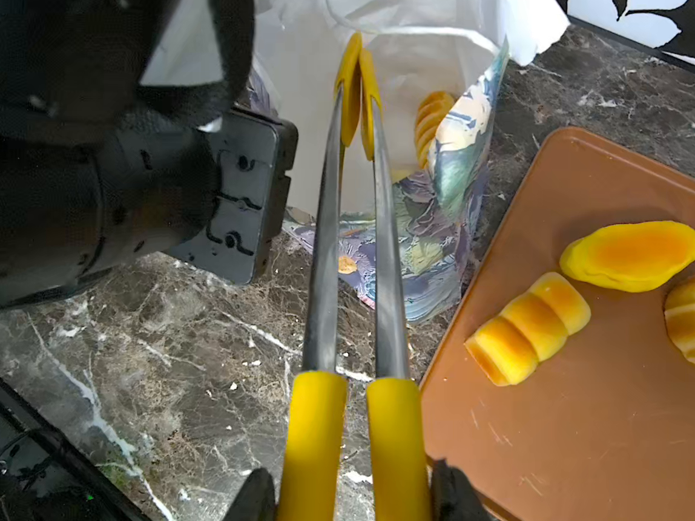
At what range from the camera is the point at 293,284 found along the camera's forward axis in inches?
17.35

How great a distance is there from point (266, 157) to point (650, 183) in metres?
0.459

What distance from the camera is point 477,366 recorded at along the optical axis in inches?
15.72

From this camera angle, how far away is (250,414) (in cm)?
40.6

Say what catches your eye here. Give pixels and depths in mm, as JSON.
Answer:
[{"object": "oval bun", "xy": [633, 255], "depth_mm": 377}, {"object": "paper bag", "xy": [435, 205], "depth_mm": 216}, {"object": "segmented loaf", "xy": [529, 328], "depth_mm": 335}, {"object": "table", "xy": [184, 331], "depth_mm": 433}, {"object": "tray", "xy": [592, 476], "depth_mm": 365}]

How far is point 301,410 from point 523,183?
425mm

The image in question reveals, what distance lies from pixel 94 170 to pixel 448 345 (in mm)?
355

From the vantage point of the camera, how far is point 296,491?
81 millimetres

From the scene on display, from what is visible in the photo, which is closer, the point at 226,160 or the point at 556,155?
the point at 226,160

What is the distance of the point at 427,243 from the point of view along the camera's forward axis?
0.255m

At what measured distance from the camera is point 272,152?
0.162 m

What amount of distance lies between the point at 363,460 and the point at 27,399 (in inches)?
13.83

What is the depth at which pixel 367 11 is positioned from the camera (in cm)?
32.0

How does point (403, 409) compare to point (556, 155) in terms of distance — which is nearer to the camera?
point (403, 409)

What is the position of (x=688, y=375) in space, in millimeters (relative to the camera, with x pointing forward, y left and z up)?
(382, -320, -100)

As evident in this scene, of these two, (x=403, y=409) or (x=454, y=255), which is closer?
(x=403, y=409)

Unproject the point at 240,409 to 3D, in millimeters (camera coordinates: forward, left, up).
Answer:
(408, 106, -137)

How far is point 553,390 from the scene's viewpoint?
38.7 centimetres
